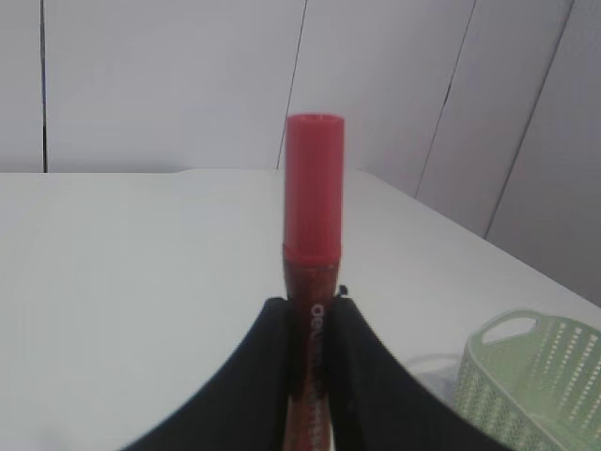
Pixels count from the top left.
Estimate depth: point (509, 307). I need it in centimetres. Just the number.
58.8
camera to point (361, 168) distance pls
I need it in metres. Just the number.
1.016
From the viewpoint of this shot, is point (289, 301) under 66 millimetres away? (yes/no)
No.
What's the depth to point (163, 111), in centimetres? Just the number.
77.2
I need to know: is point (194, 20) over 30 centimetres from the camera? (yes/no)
Yes.
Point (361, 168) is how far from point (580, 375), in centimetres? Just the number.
67.6
